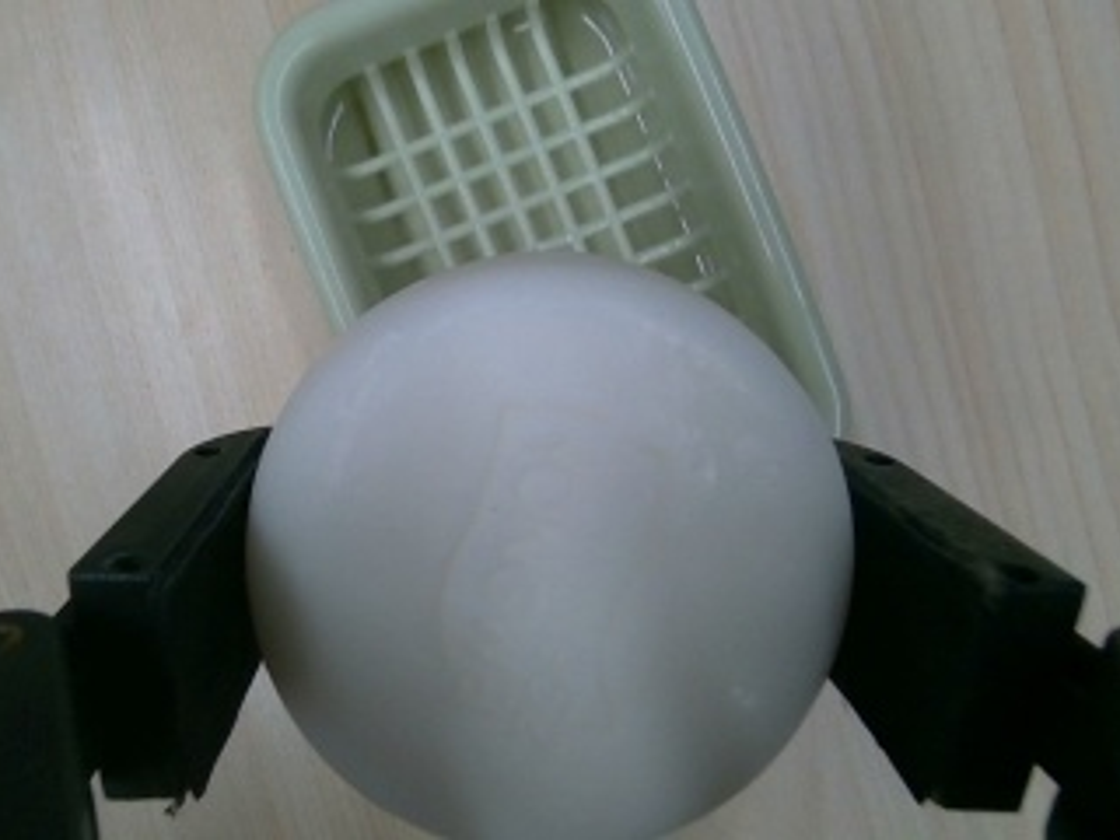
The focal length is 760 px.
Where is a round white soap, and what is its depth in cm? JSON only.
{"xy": [551, 516], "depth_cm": 6.9}
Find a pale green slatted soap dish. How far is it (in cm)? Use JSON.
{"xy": [488, 127], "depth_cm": 15.9}
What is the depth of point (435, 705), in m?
0.071
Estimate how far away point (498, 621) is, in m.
0.070
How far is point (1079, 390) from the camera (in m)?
0.170
